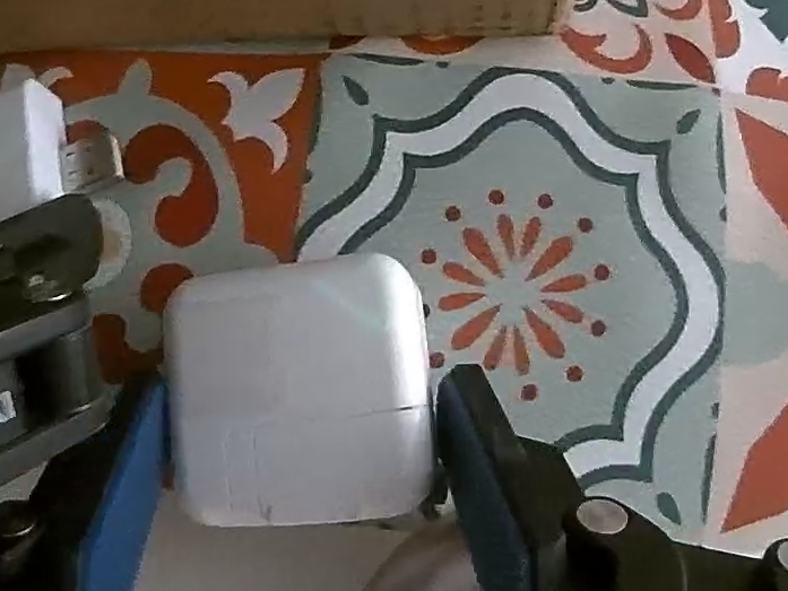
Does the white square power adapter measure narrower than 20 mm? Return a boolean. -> False
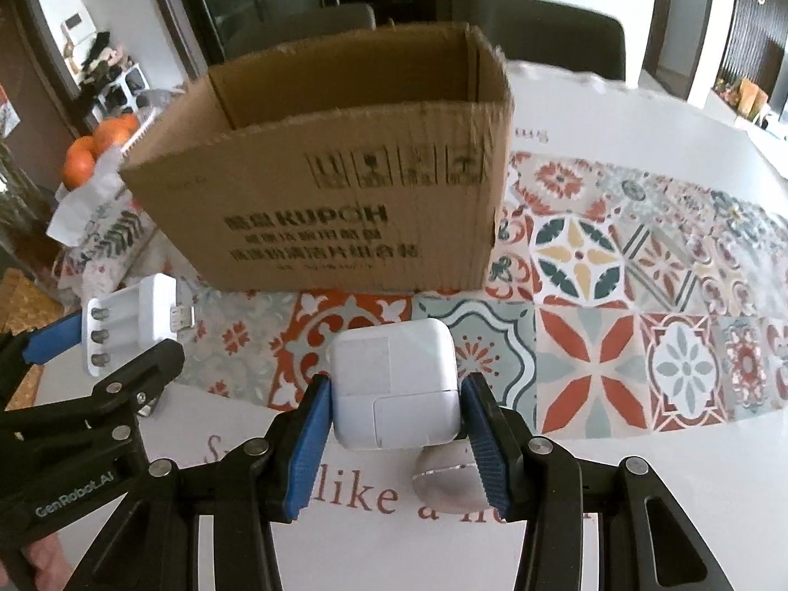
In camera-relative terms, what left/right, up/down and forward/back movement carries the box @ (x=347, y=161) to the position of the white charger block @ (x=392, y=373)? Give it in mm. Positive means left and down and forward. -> -22, +87, -41
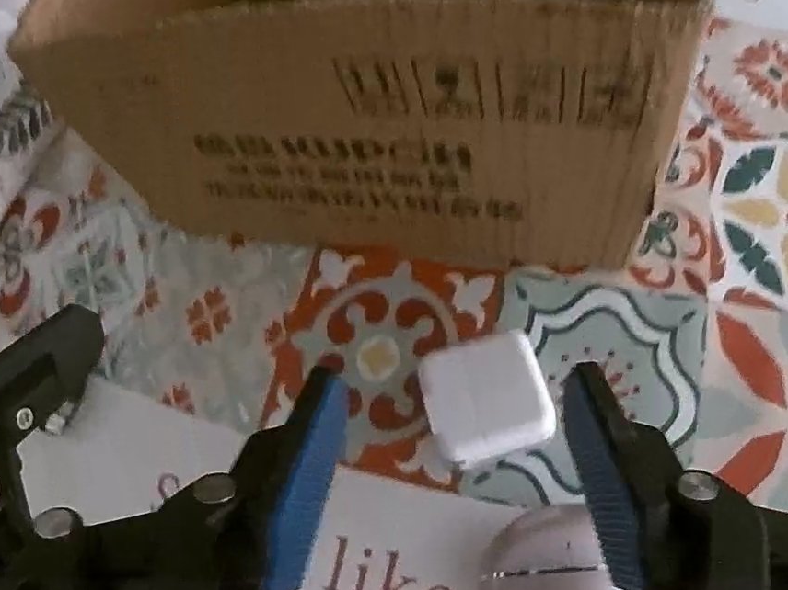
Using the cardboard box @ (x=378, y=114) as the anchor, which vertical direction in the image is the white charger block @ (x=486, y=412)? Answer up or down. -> down
